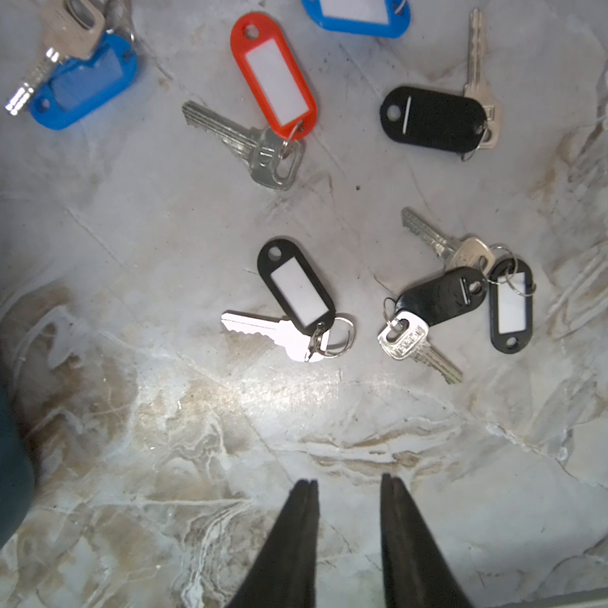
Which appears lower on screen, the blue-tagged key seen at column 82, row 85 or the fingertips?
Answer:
the fingertips
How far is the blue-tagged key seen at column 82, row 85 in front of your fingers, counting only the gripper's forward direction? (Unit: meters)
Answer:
0.095 m
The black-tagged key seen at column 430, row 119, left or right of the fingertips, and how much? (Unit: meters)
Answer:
right 0.034 m
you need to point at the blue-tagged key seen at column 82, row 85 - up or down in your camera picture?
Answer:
up
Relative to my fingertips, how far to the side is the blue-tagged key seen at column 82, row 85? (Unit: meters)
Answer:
left 0.109 m
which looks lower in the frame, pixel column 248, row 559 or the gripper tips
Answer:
pixel column 248, row 559
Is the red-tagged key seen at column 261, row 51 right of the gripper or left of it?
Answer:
left
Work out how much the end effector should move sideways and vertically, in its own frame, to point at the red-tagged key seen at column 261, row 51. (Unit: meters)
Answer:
left 0.039 m / up 0.111 m
